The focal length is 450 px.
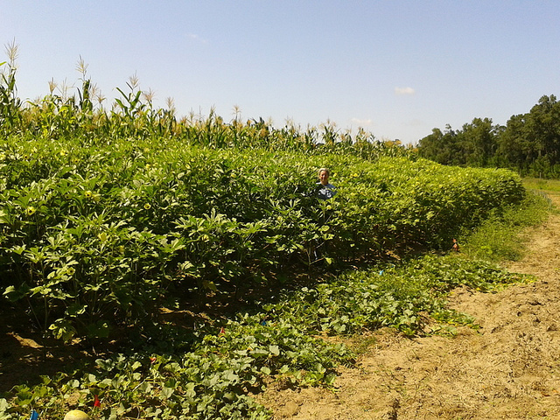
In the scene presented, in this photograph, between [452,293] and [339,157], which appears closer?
[452,293]

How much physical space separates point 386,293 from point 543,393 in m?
2.00

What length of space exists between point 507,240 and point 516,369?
224 inches

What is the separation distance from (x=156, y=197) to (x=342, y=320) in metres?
2.13

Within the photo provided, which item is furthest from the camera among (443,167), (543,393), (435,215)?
(443,167)

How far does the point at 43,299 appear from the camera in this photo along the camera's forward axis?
3.75 m

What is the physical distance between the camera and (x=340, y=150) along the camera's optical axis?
50.4 ft

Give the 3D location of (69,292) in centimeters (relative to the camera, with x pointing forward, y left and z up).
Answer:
(372, 174, -68)

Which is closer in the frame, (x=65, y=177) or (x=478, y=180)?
(x=65, y=177)

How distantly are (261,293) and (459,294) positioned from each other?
2.43 meters

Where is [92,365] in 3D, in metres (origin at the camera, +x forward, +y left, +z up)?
(3.30, 1.38, -1.14)

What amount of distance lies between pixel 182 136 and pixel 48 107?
2816 mm

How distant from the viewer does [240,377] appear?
3180 millimetres

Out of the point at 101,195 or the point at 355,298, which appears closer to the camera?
the point at 101,195

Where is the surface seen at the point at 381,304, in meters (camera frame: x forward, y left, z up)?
(4.72, -1.07, -0.99)

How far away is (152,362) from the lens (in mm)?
3250

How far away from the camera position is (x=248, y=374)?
3227mm

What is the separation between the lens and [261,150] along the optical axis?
9805 millimetres

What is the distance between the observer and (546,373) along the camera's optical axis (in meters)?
3.50

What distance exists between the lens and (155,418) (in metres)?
2.69

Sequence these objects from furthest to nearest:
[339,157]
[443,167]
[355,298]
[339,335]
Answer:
1. [443,167]
2. [339,157]
3. [355,298]
4. [339,335]

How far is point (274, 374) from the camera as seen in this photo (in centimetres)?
336

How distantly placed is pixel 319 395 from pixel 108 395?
1397mm
